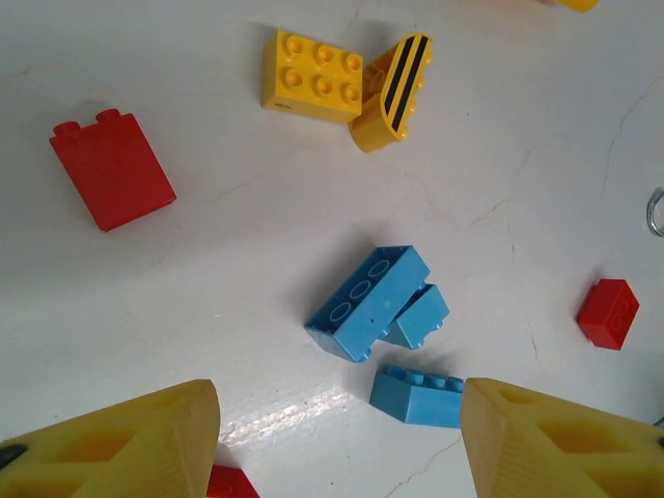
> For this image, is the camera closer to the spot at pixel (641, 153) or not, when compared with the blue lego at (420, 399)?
no
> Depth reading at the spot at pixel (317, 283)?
8.6 in
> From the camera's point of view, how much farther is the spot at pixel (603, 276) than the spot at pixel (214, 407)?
10.1 in
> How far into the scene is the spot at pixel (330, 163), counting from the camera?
8.8 in
